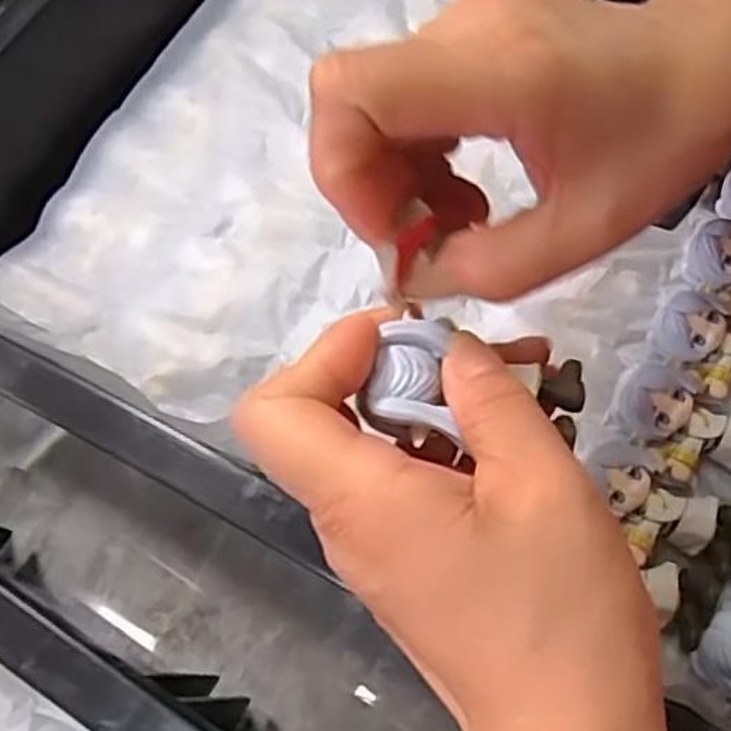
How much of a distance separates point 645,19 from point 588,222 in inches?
2.21

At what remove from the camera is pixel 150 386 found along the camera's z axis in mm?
344

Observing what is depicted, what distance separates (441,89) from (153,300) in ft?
0.721

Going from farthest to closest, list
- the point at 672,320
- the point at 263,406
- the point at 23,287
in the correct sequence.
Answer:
1. the point at 23,287
2. the point at 672,320
3. the point at 263,406

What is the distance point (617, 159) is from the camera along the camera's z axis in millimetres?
181

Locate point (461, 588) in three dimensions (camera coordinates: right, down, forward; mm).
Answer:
(21, 45, 163)

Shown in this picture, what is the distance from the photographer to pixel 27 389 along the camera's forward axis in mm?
278

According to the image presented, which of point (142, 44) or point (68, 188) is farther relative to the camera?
point (142, 44)

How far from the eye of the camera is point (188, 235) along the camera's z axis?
1.191ft

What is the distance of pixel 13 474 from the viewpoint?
38.0 cm

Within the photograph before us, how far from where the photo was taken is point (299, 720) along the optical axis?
311 millimetres

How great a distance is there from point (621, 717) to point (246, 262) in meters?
0.250

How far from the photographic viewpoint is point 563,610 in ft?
0.516

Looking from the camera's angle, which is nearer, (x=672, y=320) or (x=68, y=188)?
(x=672, y=320)

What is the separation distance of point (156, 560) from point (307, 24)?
261 mm

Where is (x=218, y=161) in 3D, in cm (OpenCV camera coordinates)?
(-6.3, -9.3, 36.9)

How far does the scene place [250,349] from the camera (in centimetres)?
34.1

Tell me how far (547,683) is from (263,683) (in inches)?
7.29

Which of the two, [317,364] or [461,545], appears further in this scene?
[317,364]

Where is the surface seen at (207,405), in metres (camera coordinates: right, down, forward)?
(-0.061, 0.015, 0.342)

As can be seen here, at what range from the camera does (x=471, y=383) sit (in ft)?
0.647

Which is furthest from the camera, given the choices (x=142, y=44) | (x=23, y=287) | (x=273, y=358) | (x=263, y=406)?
(x=142, y=44)

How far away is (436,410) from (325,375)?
30 mm
